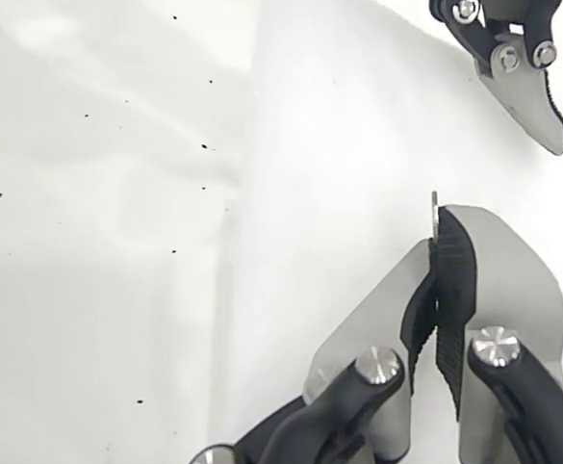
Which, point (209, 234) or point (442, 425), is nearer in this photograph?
point (442, 425)

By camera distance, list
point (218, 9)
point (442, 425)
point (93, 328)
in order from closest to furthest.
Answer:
1. point (442, 425)
2. point (93, 328)
3. point (218, 9)

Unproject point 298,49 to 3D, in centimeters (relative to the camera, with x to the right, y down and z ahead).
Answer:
(1.2, -11.8, 30.3)

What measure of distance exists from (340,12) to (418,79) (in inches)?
2.97

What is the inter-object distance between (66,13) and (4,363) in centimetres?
20.2

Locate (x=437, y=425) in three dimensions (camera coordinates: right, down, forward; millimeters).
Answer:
(70, 89, 196)

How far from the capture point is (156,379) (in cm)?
20.9

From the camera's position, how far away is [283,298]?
0.23m

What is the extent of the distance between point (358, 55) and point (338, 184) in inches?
4.23

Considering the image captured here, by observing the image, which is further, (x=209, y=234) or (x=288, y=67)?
(x=288, y=67)

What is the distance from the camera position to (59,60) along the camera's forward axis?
285 millimetres

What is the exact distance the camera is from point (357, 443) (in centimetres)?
8.0

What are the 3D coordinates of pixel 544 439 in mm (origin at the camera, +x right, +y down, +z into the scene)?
(41, 33, 63)

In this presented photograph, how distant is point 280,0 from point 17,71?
0.16 meters

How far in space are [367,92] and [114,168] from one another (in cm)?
15.3

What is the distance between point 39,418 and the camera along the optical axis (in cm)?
20.2

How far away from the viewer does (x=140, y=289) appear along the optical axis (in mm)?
227

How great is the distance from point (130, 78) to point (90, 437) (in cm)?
18.6

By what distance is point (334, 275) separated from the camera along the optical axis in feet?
0.76

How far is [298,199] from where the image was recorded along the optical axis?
251 millimetres

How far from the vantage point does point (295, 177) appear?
0.26 m

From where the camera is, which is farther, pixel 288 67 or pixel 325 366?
pixel 288 67

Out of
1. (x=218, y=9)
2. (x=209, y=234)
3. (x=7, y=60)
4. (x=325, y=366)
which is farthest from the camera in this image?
(x=218, y=9)
